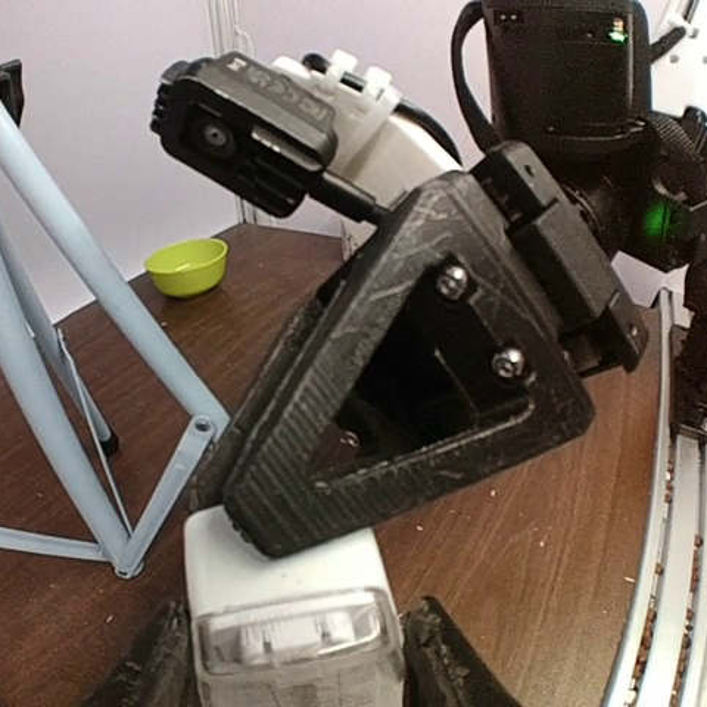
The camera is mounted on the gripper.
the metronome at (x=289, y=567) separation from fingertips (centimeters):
2
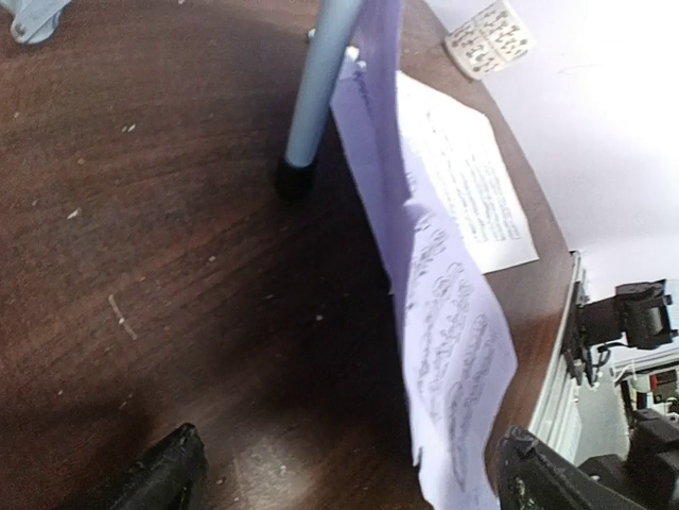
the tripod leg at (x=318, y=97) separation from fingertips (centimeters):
12
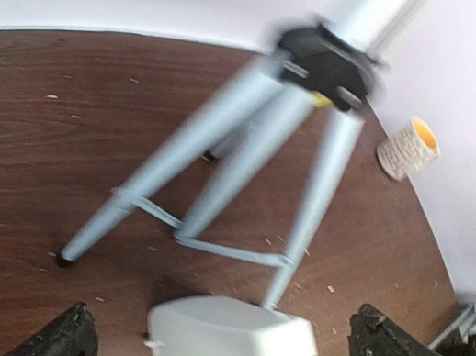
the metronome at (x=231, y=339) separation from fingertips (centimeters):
9
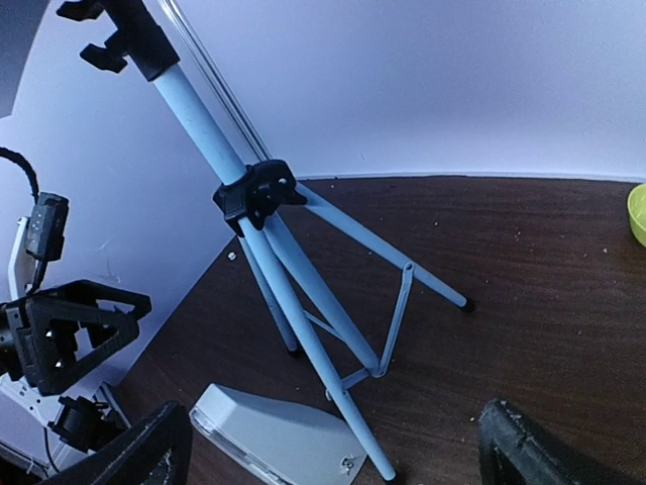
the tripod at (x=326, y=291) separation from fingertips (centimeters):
20
